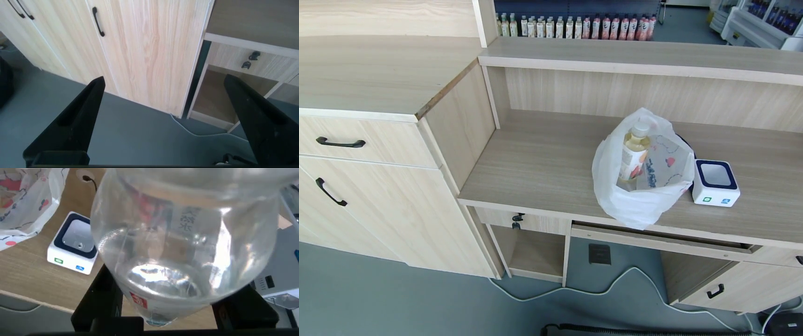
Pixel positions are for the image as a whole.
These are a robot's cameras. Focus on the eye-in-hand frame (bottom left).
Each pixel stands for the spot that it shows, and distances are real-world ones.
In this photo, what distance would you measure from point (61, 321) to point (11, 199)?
0.763m

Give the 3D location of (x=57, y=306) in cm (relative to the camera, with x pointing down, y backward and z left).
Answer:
(11.0, -30.3, 18.3)

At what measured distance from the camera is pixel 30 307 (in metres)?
0.830

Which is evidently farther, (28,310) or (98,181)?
(28,310)

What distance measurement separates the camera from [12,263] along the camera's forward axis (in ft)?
0.976

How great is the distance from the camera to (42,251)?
1.086 ft

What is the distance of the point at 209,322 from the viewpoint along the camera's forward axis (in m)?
0.461

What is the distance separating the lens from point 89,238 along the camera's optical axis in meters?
0.331

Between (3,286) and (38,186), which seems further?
(38,186)

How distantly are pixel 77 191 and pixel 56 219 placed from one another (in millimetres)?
124

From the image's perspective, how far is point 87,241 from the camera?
0.327 metres

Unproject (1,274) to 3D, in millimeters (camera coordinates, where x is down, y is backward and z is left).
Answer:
(43, -282, 277)

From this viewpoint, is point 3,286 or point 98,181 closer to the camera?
point 3,286

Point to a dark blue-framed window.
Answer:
(73, 242)

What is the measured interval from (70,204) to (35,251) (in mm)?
164

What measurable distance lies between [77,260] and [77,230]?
69 mm

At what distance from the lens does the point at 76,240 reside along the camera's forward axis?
1.041ft

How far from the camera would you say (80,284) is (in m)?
0.338
